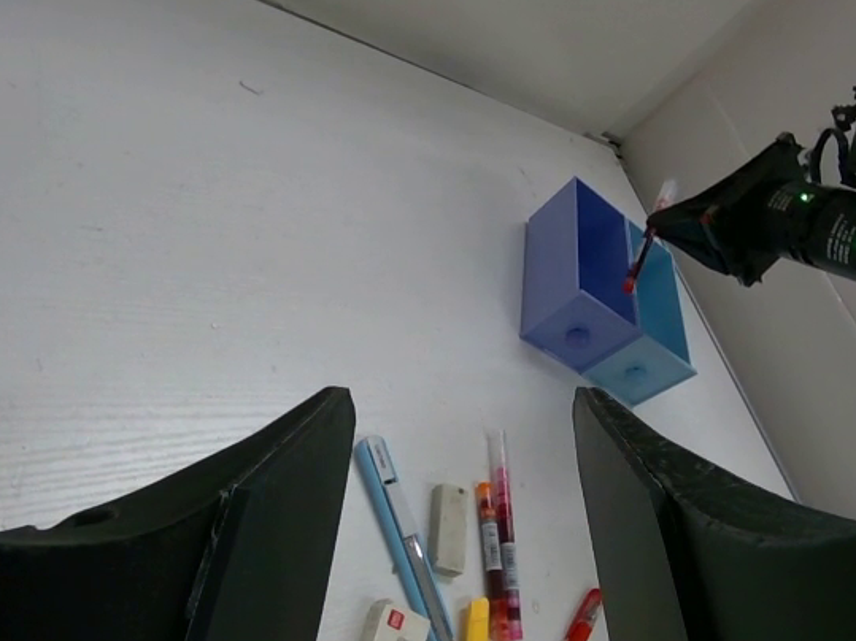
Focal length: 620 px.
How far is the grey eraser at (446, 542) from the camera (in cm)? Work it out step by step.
Physical span: about 5.5 cm
Edge pixels: (446, 578), (448, 484)
Span in the image = sqrt((448 - 446)^2 + (578 - 484)^2) = 94 px
Depth = focal length * physical span / span in the image = 620 * 5.5 / 94 = 36.3 cm
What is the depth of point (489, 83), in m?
0.769
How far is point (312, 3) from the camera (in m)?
0.592
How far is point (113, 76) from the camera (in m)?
0.395
